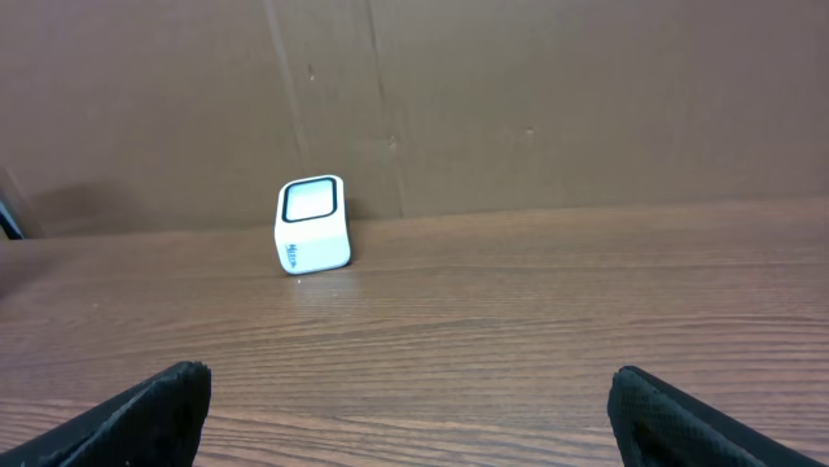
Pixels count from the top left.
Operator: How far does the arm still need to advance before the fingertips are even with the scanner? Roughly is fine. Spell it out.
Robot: Forty centimetres
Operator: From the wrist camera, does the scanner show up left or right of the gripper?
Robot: Left
